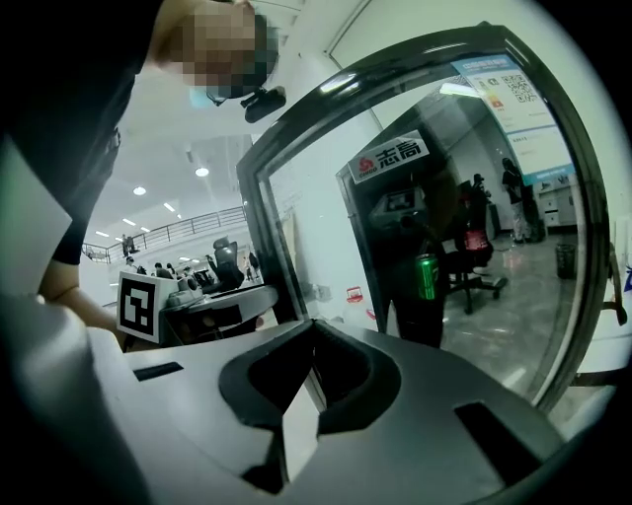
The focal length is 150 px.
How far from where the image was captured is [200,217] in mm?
5889

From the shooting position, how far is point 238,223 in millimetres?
6714

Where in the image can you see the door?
(445, 198)

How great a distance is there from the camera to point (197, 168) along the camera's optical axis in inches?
182.65

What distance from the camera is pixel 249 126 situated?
1.590 meters

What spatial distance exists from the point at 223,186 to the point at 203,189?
3.059 feet

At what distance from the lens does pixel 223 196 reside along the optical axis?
6.144m

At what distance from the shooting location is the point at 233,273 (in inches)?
76.71

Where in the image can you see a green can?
(427,277)

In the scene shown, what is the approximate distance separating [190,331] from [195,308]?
0.025m

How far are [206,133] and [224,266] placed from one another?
72.79 inches

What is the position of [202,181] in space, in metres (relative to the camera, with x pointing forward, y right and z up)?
(5.396, -5.075, 3.066)

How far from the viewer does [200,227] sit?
5970 millimetres

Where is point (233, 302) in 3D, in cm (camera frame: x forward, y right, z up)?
(13.3, -8.2, -5.2)

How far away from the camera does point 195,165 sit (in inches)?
174.03
